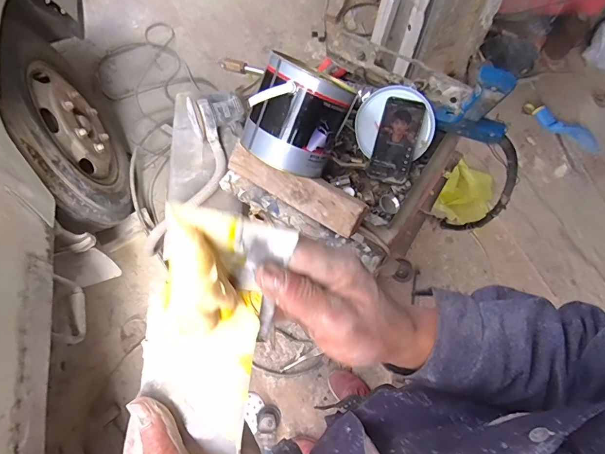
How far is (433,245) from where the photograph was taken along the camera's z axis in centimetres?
162.9

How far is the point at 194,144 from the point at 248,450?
3.986 ft

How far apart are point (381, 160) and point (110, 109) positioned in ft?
5.26

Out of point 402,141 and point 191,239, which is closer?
point 191,239

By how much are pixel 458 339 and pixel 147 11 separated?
2.43m

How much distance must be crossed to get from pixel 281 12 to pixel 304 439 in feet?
6.94

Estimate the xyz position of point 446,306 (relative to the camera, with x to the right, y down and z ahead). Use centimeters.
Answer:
(12.3, 6.9, 31.8)

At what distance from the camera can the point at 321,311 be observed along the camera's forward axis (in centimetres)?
25.1

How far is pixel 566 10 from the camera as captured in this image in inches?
76.22

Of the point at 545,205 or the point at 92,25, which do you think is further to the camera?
the point at 92,25

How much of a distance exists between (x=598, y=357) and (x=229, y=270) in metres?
0.31

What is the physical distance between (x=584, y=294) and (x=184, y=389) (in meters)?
1.82

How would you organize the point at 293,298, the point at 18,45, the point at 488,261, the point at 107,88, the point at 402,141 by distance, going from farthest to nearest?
the point at 107,88
the point at 488,261
the point at 18,45
the point at 402,141
the point at 293,298

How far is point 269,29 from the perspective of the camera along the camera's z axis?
7.092 feet

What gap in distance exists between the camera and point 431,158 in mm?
784

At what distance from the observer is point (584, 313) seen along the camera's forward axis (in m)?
0.35

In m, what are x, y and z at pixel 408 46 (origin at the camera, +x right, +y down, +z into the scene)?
(0.459, -0.762, 1.706)

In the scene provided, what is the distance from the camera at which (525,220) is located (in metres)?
1.66

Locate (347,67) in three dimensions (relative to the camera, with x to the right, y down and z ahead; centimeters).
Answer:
(10.1, -34.0, 86.6)

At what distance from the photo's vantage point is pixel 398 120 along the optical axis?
751 mm

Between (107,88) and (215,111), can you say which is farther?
(107,88)

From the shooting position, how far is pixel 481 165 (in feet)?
5.95

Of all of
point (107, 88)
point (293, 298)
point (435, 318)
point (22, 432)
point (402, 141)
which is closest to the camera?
point (293, 298)
